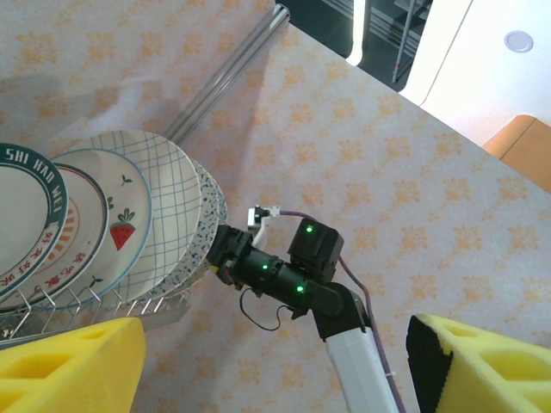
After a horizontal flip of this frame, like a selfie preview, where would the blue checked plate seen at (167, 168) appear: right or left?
right
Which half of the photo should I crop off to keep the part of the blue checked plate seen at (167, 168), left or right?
right
